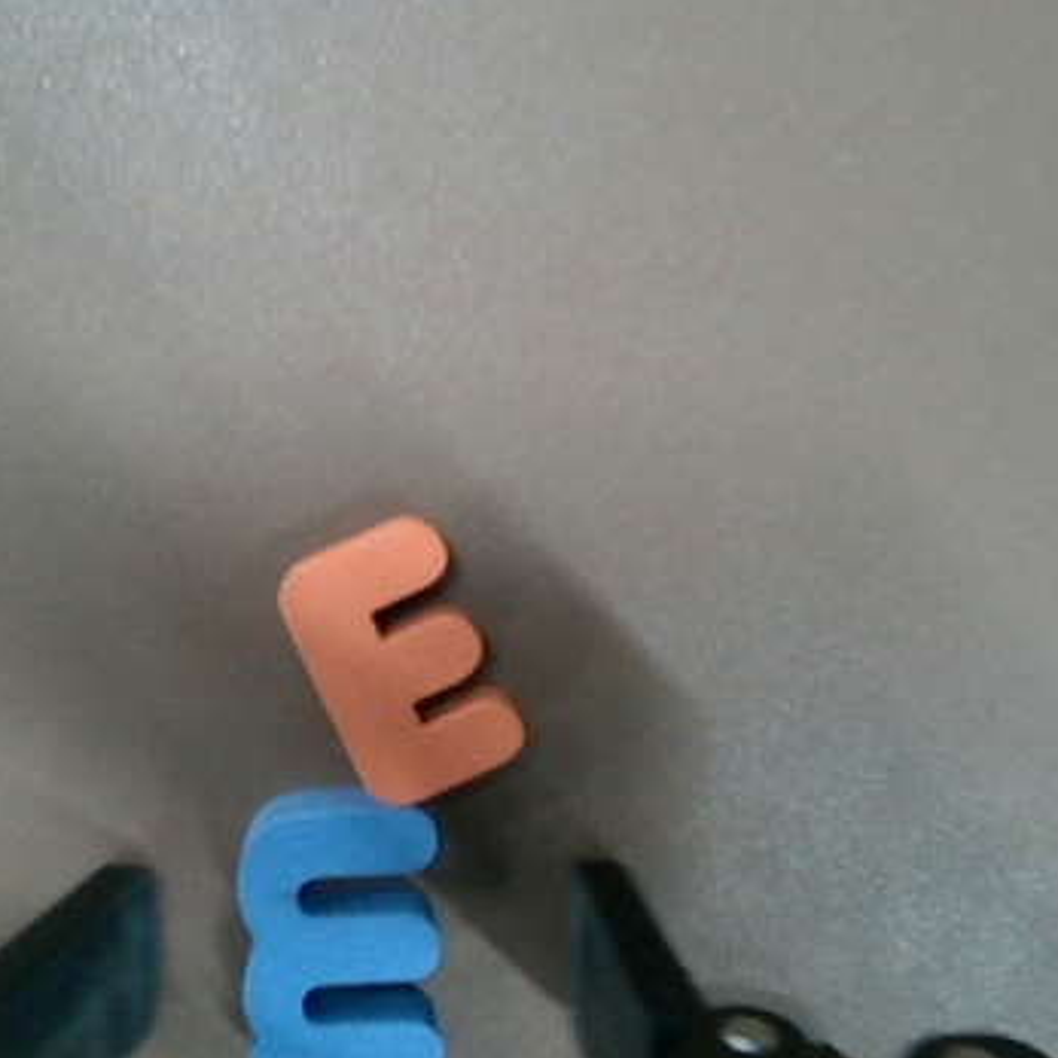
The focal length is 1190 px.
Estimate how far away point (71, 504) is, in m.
0.143
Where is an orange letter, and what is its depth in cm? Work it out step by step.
Pixel: (373, 675)
Edges: (345, 540), (457, 784)
Apparent span = √((457 − 345)² + (784 − 540)²) = 268 px
Physical span ≈ 3.2 cm
Distance from the camera = focal length × physical span / apparent span = 1190 × 3.2 / 268 = 14.2 cm
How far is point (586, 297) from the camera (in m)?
0.143
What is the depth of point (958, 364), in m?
0.145
